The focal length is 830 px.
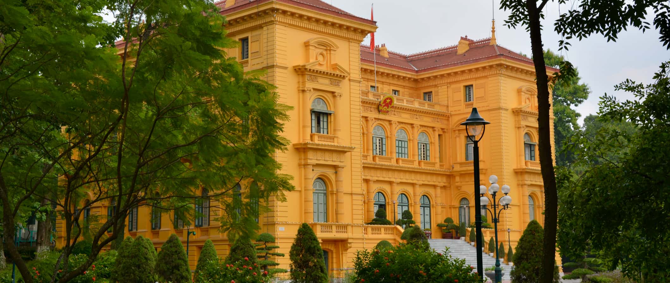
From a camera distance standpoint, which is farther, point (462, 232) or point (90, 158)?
point (462, 232)

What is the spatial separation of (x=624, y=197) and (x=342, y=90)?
25.6 m

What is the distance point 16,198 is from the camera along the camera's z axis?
54.7ft

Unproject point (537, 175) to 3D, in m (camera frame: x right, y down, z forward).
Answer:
(11.93, 2.02, 49.03)

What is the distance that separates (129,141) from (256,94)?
7.21ft

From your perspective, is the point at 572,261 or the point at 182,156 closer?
the point at 182,156

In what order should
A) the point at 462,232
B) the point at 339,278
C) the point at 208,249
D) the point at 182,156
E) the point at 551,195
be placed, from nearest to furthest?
the point at 551,195 → the point at 182,156 → the point at 208,249 → the point at 339,278 → the point at 462,232

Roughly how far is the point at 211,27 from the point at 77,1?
4015 millimetres

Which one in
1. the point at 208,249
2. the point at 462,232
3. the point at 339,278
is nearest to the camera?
the point at 208,249

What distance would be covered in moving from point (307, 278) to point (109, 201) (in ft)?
30.8

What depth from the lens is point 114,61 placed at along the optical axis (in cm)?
1255

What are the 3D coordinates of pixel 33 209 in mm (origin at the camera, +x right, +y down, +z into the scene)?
(-7932, 1793, 21906)

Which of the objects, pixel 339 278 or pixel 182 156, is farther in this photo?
pixel 339 278

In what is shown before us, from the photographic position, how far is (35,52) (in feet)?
38.1

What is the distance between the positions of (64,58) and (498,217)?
115 ft

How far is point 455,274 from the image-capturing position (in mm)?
16375

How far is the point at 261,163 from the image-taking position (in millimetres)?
13859

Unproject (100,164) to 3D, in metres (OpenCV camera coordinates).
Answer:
(-3.89, 0.38, 13.83)

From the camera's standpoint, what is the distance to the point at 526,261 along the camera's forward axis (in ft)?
90.8

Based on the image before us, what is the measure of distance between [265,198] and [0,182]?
14.5ft

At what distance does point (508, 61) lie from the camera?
47.4 metres

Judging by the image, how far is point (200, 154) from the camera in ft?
43.4

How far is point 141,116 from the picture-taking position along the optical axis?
44.8ft
